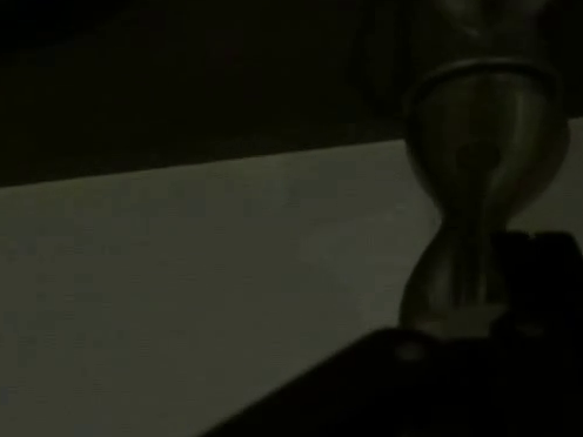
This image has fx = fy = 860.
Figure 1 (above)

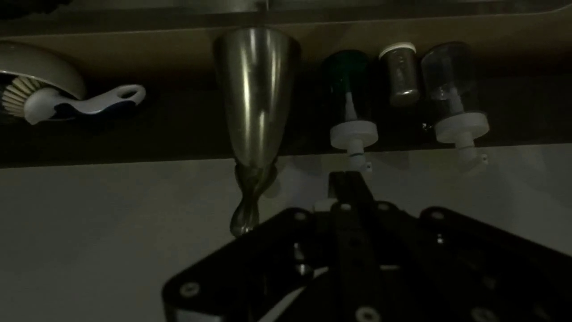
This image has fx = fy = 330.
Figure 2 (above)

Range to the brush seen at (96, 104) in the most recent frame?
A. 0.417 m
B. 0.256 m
A

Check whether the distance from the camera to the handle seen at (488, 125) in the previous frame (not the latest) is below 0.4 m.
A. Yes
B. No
A

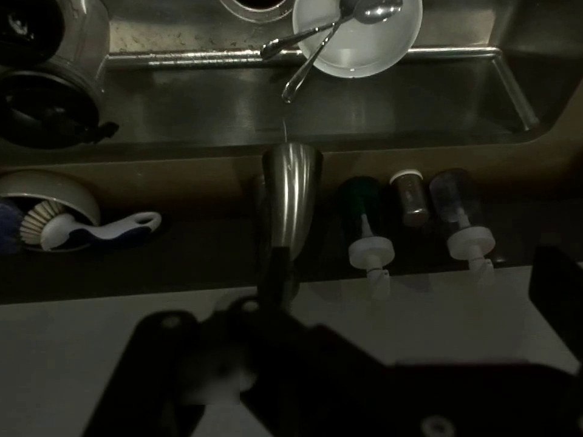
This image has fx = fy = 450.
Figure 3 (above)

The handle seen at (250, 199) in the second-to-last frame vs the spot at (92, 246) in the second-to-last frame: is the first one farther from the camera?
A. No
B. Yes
A

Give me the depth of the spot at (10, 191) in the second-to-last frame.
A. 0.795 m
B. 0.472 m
B

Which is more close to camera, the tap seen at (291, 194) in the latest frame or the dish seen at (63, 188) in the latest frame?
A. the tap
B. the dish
A

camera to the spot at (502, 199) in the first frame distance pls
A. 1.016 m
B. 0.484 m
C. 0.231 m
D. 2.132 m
C

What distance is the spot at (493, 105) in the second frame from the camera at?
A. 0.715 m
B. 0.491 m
B

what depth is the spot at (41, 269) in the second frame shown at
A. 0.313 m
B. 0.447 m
B

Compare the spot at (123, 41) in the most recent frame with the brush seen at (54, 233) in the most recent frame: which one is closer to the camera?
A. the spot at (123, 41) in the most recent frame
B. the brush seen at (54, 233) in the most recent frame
B

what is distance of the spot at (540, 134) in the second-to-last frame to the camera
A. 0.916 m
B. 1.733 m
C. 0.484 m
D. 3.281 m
C

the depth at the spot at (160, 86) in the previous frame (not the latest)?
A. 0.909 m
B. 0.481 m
B

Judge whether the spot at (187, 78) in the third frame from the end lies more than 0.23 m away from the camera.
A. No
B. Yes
B

